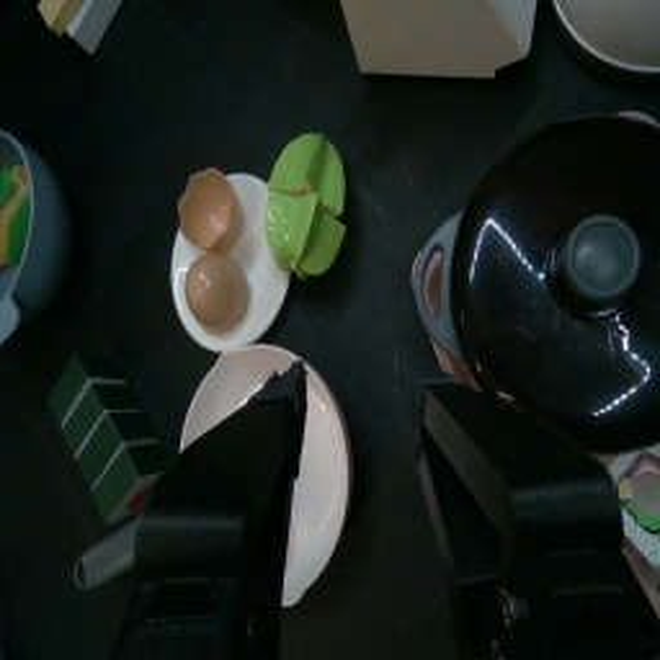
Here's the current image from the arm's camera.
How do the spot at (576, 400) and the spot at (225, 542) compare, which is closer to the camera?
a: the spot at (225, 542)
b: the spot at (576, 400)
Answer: a
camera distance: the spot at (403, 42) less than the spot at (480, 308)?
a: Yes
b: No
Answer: b
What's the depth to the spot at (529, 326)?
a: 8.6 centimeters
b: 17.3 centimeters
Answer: b
